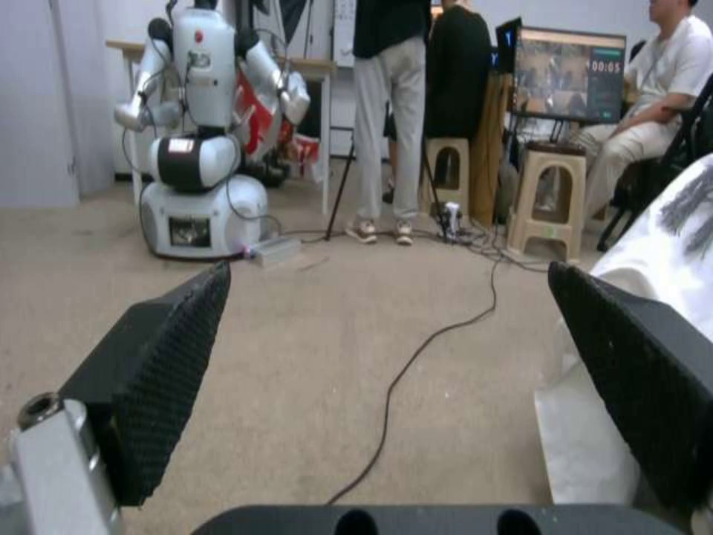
Seen from the camera, pixel <11, 256> lies at a depth of 1.49 metres.
Checking pixel <516, 355> against pixel <676, 132>, the farther from the camera turns out to be pixel <676, 132>.
The z-distance from the camera to pixel <456, 315> is 1.33 metres.
Measured in 3D, the distance from pixel <676, 132> to pixel <433, 369> is 1.68 metres.
From the camera's viewpoint, the closer of pixel <258, 66> and pixel <365, 96> is pixel <258, 66>.
In camera coordinates, pixel <433, 369> has a depth of 1.07 metres.
